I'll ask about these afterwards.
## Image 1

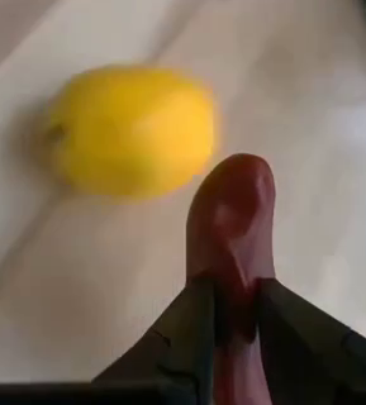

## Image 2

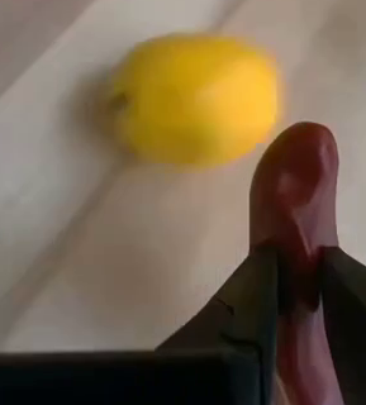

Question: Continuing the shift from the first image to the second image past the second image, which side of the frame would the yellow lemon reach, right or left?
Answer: right

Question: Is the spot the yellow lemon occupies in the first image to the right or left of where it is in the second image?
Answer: left

